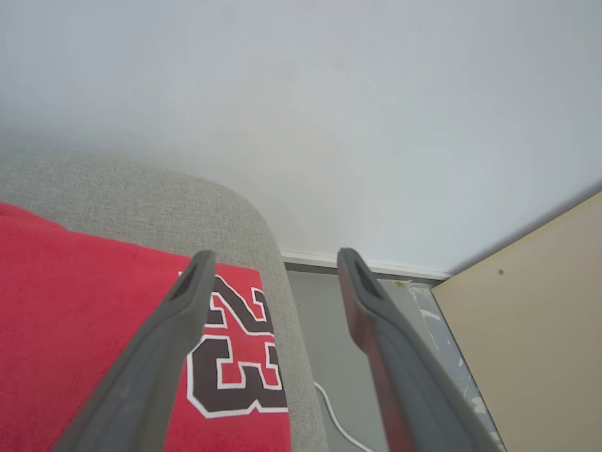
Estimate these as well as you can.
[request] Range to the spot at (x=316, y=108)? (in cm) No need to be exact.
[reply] 40 centimeters.
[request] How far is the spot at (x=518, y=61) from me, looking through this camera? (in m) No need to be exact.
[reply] 0.42 meters.
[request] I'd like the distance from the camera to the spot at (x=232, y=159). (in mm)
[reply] 428 millimeters.
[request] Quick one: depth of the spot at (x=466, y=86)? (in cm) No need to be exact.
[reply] 42 centimeters.
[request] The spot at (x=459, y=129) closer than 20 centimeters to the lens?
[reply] No.
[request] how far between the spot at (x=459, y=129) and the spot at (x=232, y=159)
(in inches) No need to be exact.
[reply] 13 inches.
